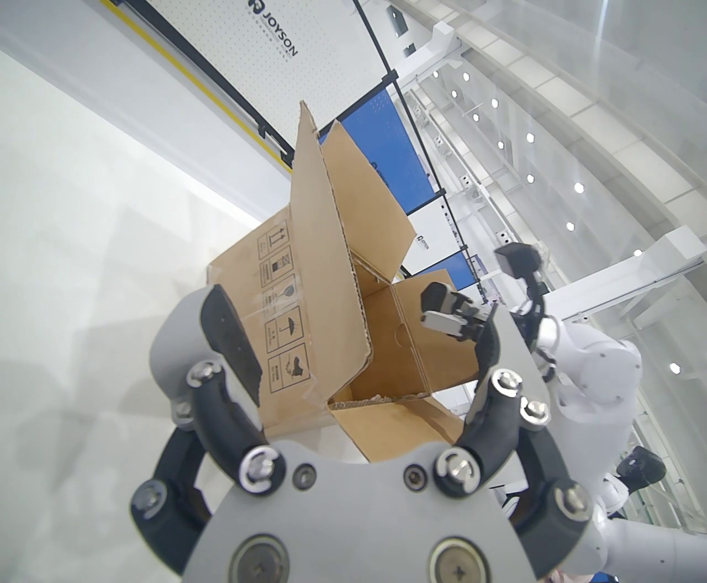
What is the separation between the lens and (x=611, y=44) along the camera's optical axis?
3355mm

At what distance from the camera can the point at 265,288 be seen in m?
0.29

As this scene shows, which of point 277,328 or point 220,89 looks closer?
point 277,328

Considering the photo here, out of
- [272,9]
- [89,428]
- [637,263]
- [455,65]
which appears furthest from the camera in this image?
[455,65]

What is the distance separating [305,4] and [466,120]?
21.809 ft

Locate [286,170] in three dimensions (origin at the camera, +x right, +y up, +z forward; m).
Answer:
(-0.678, 1.107, 2.378)

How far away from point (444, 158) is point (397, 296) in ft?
24.17

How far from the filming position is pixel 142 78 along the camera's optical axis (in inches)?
50.54

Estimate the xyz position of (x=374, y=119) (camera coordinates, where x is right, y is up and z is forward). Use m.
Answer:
(0.115, 1.509, 2.275)

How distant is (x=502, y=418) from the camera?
7.6 centimetres

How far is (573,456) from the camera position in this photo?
338 mm

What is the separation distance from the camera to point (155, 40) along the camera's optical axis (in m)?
1.49

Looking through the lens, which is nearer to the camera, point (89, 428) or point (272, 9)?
point (89, 428)

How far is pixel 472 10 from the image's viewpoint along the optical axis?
17.425 ft

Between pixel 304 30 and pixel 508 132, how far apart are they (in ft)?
19.74

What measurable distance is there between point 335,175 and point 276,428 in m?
0.30

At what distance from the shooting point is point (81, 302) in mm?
228

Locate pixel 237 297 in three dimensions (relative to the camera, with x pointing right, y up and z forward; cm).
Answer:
(-14.7, -0.8, 31.3)

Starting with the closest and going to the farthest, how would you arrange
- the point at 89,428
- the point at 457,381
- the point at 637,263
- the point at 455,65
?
the point at 89,428
the point at 457,381
the point at 637,263
the point at 455,65

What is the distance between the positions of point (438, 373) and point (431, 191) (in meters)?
3.07

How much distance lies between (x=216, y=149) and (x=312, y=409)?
1.90m

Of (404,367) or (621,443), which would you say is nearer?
(621,443)

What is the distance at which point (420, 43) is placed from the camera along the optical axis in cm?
566.8
